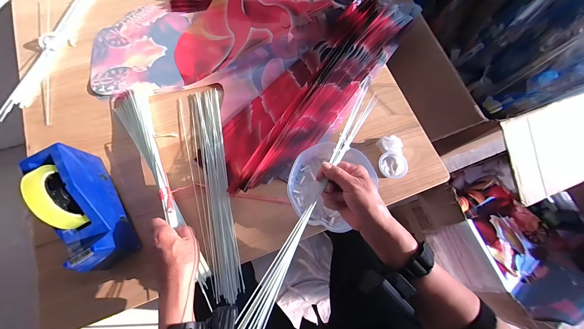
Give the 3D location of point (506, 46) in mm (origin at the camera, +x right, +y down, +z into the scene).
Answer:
(580, -317, 664)

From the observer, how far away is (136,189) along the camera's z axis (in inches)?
18.61

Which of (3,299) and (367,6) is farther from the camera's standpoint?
(3,299)

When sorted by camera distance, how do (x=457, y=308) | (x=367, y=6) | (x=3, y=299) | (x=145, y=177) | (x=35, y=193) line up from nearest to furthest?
(x=457, y=308)
(x=35, y=193)
(x=145, y=177)
(x=367, y=6)
(x=3, y=299)

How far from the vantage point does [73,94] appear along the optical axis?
52.2 cm

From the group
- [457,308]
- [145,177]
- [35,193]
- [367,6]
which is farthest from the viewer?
[367,6]

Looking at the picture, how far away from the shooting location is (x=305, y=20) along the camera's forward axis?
53.4 centimetres

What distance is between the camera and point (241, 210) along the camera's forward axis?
0.46m

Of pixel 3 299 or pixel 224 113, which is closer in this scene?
pixel 224 113

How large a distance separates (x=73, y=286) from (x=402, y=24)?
838 mm

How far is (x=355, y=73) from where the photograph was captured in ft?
1.73

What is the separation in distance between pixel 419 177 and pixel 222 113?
0.42 meters

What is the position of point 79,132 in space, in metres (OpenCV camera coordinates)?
(-0.427, -0.064, 0.495)

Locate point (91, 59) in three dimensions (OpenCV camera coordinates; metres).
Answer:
(-0.445, -0.234, 0.547)

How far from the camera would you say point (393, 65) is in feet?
2.45

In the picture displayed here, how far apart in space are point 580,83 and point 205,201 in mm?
815

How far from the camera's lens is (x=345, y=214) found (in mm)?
365

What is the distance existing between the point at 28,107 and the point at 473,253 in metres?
1.00

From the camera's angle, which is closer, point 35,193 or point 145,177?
point 35,193

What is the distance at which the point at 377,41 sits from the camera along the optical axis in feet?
1.77

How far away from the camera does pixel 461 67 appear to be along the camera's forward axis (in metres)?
0.75

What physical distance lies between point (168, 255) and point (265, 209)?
0.580ft

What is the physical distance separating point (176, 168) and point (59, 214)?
0.18 m
